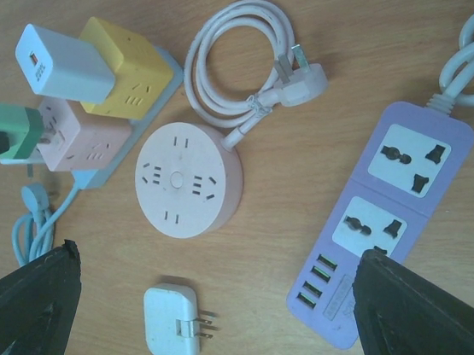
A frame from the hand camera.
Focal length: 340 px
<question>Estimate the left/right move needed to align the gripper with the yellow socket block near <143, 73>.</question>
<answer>Should be 2.3 inches left.</answer>
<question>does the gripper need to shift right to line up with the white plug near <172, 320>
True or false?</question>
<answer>false</answer>
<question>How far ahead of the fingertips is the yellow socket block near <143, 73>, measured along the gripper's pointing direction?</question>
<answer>The yellow socket block near <143, 73> is 7.8 inches ahead.</answer>
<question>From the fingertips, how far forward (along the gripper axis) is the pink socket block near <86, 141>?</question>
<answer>Roughly 7.7 inches.</answer>
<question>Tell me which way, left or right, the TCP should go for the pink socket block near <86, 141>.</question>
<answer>Pretty sure it's left.</answer>
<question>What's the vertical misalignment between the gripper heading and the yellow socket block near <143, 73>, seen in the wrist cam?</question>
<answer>Approximately 0.3 inches up.</answer>
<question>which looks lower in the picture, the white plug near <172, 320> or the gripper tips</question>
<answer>In the picture, the white plug near <172, 320> appears lower than the gripper tips.</answer>
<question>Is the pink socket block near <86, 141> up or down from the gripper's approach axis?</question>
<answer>In the gripper frame, pointing straight at the pink socket block near <86, 141> requires the gripper to move down.</answer>
